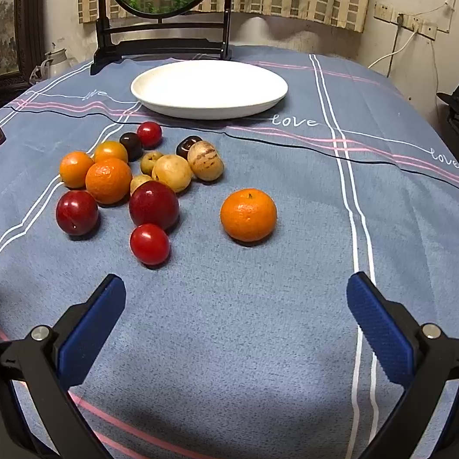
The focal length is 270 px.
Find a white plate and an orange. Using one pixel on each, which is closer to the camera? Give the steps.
White plate: at (208, 89), depth ≈ 44.2 cm
Orange: at (249, 212), depth ≈ 19.6 cm
Depths: 19.6 < 44.2
Answer: orange
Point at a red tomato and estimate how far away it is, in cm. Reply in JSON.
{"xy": [150, 244], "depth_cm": 17.9}
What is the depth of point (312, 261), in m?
0.20
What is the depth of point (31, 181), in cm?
24.7
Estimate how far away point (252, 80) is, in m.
0.46
